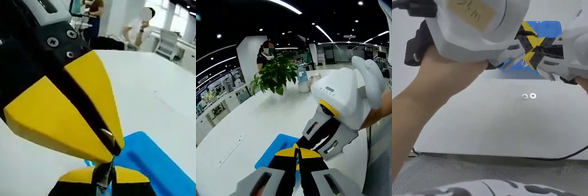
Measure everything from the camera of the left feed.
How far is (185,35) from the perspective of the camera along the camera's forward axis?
195.51 inches

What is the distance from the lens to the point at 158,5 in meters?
4.289

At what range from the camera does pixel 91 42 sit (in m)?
2.191

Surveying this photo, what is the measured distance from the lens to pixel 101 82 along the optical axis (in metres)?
0.065

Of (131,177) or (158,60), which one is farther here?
(158,60)

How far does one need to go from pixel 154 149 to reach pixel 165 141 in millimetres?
105

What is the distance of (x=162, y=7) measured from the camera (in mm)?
4373

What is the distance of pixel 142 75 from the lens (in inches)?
25.18

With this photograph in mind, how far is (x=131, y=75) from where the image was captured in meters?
0.624

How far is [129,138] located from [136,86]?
0.325 metres

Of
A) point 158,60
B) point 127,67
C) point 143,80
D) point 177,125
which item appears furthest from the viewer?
point 158,60

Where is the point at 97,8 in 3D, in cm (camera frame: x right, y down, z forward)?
(-3.0, -152.2, 224.6)

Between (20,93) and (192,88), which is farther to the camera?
(192,88)

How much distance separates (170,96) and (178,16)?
5950mm

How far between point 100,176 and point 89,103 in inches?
2.18

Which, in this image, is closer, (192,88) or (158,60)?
(192,88)

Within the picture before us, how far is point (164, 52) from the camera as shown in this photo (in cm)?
262.3

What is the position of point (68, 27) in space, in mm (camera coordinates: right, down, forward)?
(-15, -35, 68)

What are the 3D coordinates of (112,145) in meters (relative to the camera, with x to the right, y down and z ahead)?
(0.006, 0.021, 0.064)

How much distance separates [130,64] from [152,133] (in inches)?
18.89

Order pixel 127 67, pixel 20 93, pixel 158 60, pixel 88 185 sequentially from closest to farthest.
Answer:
1. pixel 20 93
2. pixel 88 185
3. pixel 127 67
4. pixel 158 60

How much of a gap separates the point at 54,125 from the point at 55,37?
3.9cm

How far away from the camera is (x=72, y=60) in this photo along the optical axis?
0.200 feet
